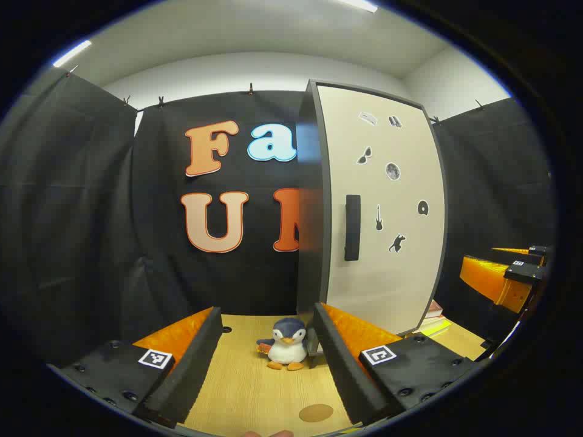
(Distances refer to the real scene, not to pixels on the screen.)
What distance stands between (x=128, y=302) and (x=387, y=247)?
1071 mm

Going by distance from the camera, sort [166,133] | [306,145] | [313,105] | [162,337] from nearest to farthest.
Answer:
[162,337], [313,105], [306,145], [166,133]

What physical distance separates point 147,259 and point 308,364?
0.904m

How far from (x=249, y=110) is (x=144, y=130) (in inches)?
24.16

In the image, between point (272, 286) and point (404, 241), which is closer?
point (404, 241)

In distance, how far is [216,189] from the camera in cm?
85.5

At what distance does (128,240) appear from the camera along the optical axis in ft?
2.255

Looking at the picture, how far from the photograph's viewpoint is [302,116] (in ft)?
1.831

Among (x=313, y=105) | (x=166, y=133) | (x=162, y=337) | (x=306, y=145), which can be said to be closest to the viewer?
(x=162, y=337)

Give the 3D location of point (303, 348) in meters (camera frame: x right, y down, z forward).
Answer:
(0.054, 0.472, 0.499)

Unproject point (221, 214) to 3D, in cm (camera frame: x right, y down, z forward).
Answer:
(-32.0, -2.1, 86.0)

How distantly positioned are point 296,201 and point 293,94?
0.721 metres

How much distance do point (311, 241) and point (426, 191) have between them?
1.181 ft

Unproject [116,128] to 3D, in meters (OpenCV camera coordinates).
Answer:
(-0.858, -0.535, 0.584)

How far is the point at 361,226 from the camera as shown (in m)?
0.403

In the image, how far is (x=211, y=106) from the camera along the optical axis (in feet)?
2.756

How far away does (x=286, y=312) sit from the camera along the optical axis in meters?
0.914

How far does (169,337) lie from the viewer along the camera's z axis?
0.081m

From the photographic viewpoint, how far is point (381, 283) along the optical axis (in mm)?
423

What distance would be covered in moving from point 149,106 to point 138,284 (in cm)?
116.0

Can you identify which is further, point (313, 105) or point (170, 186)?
point (170, 186)

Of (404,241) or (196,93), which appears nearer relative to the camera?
(404,241)

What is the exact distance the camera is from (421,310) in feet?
1.517
